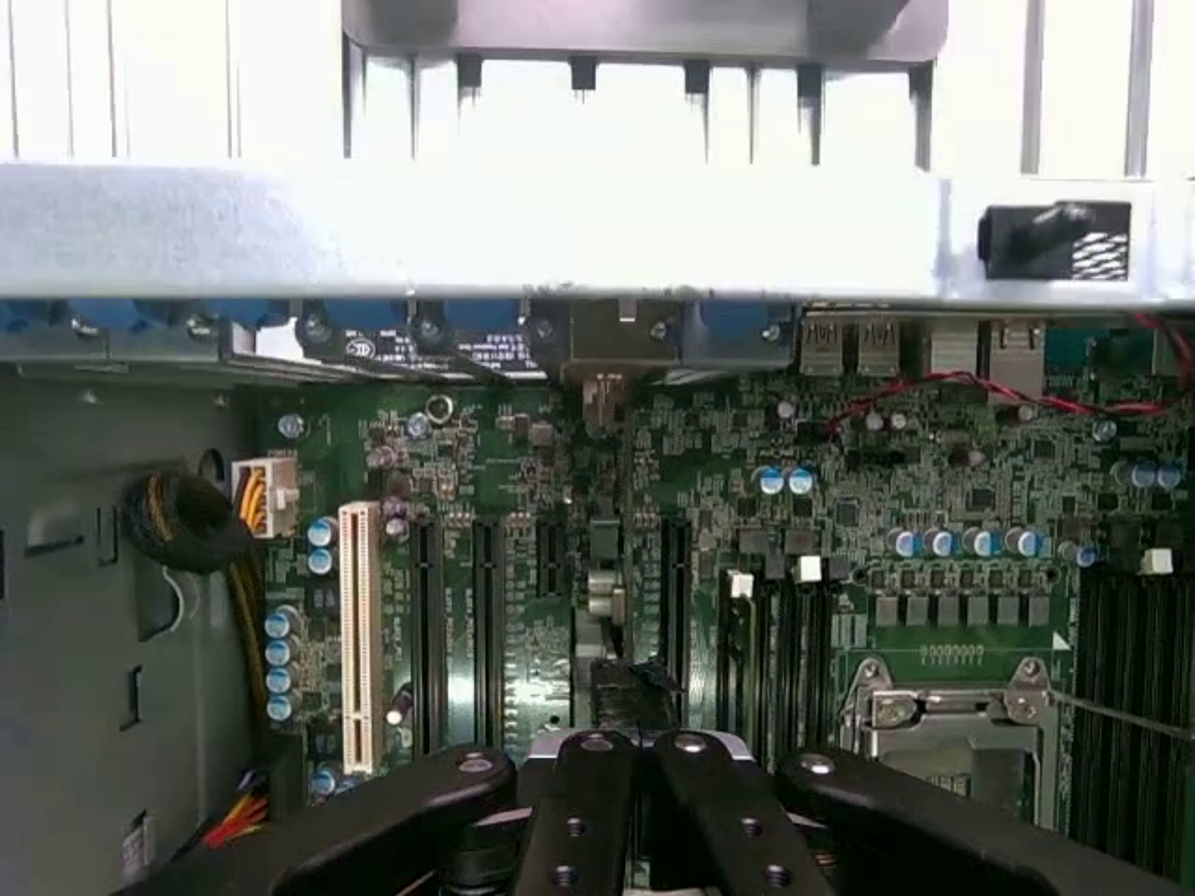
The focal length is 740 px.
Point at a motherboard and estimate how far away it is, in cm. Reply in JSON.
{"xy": [852, 570], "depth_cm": 24.7}
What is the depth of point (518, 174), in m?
0.090
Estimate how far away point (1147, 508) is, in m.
0.248
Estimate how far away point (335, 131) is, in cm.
25.4
